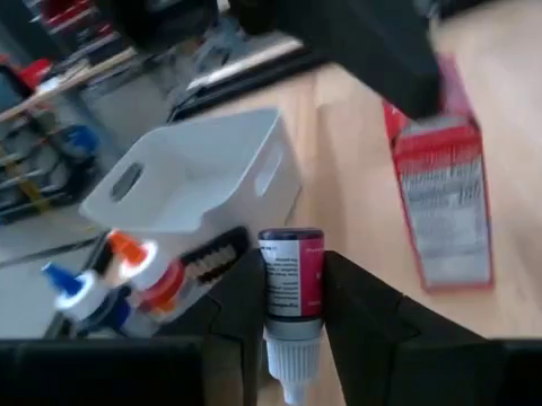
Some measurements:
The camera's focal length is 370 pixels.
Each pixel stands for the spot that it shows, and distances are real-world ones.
the spot at pixel column 85, row 181 to the spot at pixel column 52, row 69 dist	96.1 centimetres.
the spot at pixel column 85, row 181 camera depth	290.1 centimetres.
depth reading for the spot at pixel column 140, row 199	41.9 centimetres.
distance the spot at pixel column 45, row 389 to the spot at pixel column 140, row 199	40.6 centimetres.
distant one of the spot at pixel column 52, row 69, the spot at pixel column 193, row 21	The spot at pixel column 52, row 69.
d_depth(the spot at pixel column 232, row 157, the spot at pixel column 45, row 389)	37.9 centimetres.
